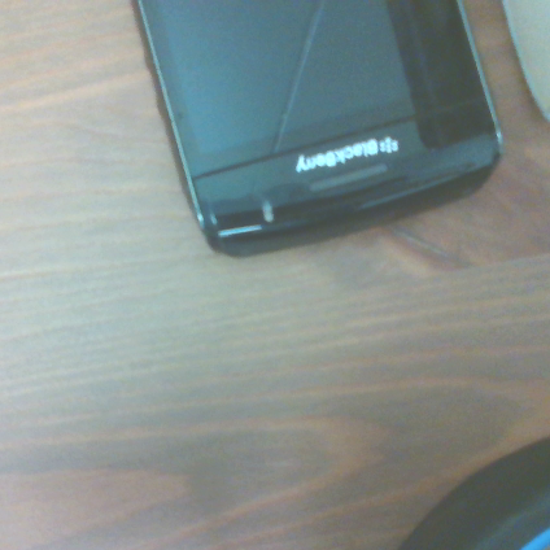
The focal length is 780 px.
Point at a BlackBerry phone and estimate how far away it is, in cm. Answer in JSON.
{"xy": [321, 110], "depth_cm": 15.8}
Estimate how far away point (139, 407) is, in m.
0.178
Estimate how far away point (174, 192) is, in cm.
17.7
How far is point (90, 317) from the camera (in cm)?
17.9
